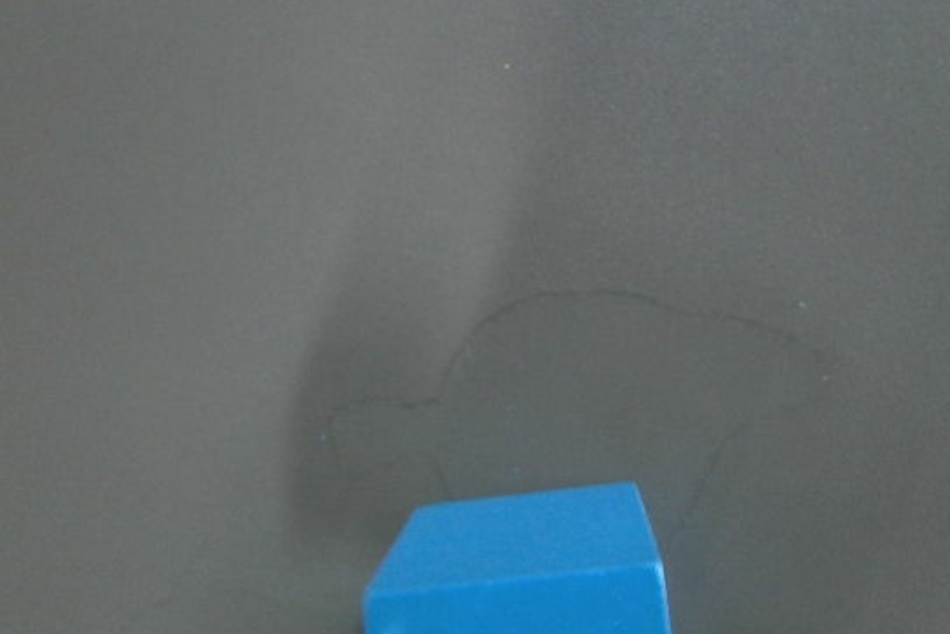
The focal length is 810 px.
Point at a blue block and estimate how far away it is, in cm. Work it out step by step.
Pixel: (536, 591)
Endpoints: (369, 585), (664, 585)
Span in the image = 664 - 369 = 295 px
True span: about 4.8 cm
Distance = focal length * true span / span in the image = 810 * 4.8 / 295 = 13.2 cm
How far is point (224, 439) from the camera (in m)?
0.182
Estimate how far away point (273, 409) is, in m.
0.182
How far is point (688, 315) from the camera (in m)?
0.182
